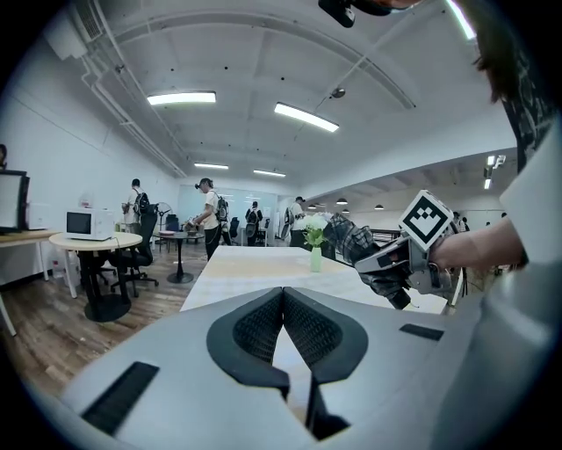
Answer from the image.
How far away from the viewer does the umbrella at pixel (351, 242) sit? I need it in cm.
~26.4 cm
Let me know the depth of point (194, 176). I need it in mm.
~5607 mm
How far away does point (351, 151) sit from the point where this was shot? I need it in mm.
~3667 mm
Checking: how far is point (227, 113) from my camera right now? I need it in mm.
~3043 mm
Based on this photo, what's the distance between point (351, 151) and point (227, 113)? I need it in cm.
~395.1 cm
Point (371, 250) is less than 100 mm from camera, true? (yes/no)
no
